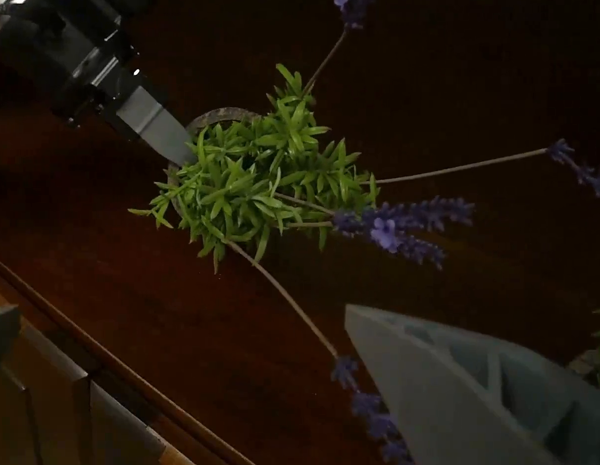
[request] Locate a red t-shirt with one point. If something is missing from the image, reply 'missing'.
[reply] missing
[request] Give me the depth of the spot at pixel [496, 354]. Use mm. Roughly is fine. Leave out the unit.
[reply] 88
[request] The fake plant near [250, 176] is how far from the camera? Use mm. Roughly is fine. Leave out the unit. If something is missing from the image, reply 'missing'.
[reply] 313
